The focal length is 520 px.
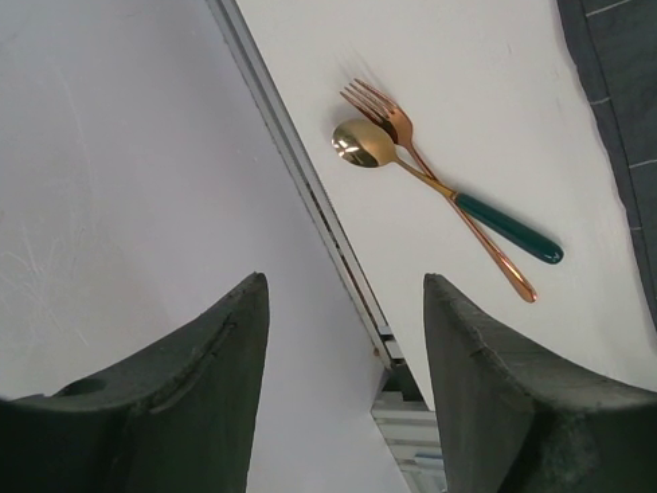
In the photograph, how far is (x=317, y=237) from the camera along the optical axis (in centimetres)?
53.8

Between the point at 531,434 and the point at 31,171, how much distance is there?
13.71 inches

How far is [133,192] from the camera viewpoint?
15.13 inches

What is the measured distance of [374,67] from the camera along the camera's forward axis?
0.36 m

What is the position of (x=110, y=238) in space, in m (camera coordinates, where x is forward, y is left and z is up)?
(0.367, 0.150, 0.006)

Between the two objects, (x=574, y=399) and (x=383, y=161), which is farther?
(x=383, y=161)

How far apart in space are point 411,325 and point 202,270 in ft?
0.63

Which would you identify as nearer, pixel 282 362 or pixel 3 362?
pixel 3 362

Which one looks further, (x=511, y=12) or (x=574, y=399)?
(x=511, y=12)

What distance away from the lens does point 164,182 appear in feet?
1.33

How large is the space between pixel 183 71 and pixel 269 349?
9.75 inches

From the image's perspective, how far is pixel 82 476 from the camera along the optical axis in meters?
0.06

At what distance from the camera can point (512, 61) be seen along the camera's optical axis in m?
0.32

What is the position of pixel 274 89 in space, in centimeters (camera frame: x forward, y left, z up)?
(43.2, 4.5, 13.1)

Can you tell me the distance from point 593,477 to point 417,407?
50.7 cm

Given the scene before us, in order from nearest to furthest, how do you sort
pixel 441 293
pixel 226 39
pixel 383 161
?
1. pixel 441 293
2. pixel 383 161
3. pixel 226 39

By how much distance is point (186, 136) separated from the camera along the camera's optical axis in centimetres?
42.5

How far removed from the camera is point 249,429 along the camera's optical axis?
0.12 meters

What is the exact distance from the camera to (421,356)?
489 millimetres

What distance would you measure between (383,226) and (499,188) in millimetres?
104

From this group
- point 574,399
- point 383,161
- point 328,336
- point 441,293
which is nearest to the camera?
point 574,399

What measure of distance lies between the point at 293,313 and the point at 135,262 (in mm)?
166

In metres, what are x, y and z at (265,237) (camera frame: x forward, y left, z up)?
(0.480, 0.057, 0.009)
